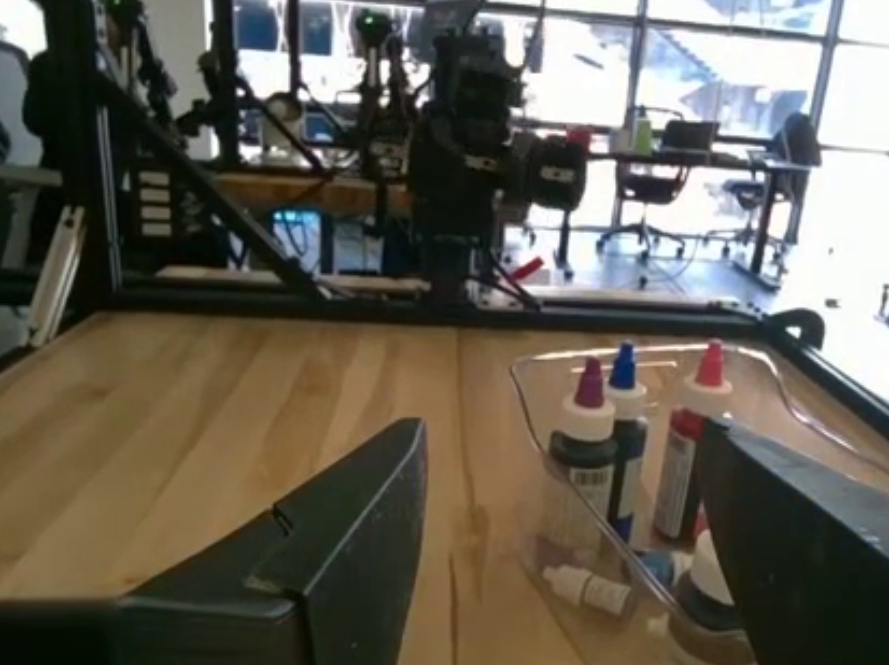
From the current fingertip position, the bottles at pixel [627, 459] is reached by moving 5 cm right, 14 cm down and 23 cm forward.
